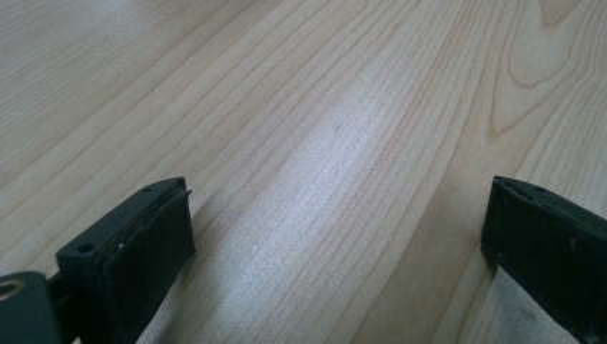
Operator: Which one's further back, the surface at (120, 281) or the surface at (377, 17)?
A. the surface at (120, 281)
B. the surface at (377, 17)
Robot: B. the surface at (377, 17)
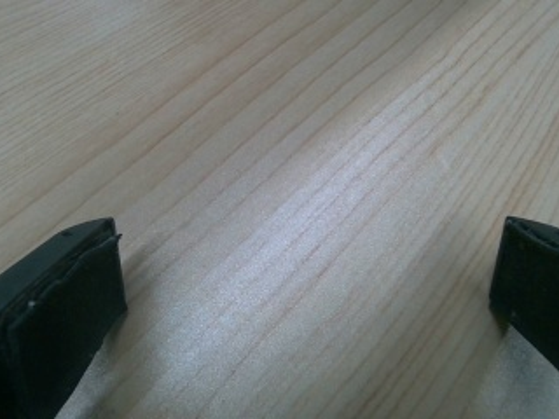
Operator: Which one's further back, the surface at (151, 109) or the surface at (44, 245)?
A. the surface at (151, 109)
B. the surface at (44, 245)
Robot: A. the surface at (151, 109)
